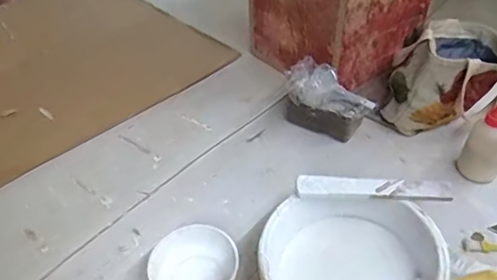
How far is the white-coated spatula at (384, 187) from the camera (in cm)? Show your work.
Edge pixels: (294, 185), (451, 190)
Real size ≈ 20.8 cm
Apparent size = √((451 - 294)² + (190 - 185)²) = 157 px
Focal length ≈ 500 px
Distance = focal length · real size / apparent size = 500 · 20.8 / 157 = 66.2 cm
